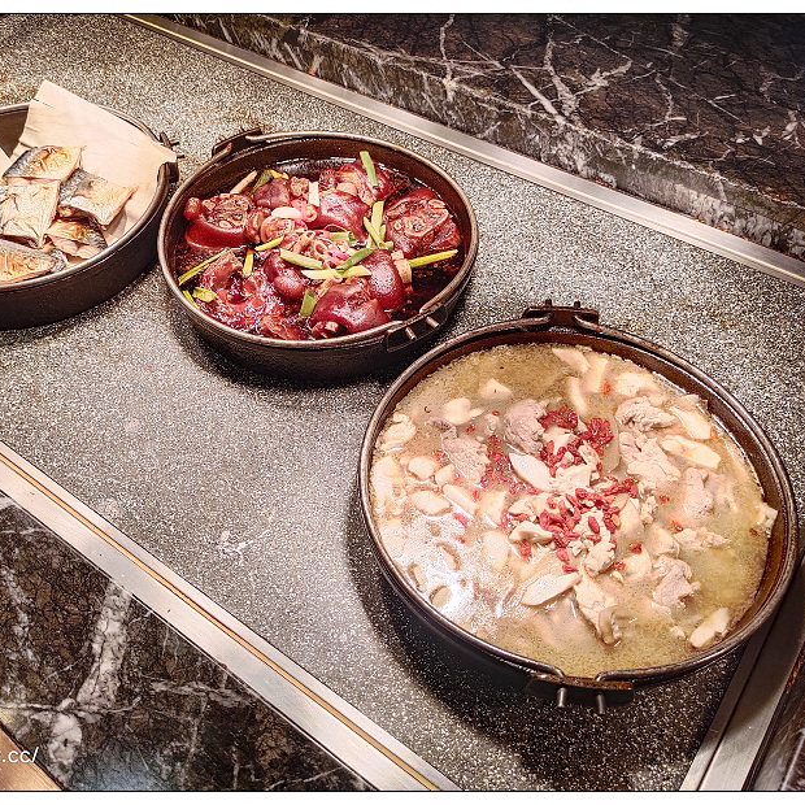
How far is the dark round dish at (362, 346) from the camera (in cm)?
88.2
